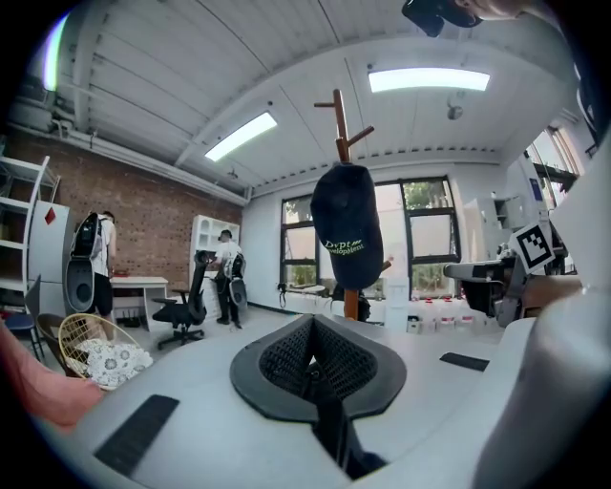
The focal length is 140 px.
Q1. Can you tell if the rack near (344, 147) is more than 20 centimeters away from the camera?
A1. Yes.

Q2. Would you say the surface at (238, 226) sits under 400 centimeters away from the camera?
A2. Yes.

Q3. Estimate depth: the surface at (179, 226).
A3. 213 centimeters.

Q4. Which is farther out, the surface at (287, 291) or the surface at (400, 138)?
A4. The surface at (287, 291).

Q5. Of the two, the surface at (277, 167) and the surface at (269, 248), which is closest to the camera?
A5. The surface at (277, 167).

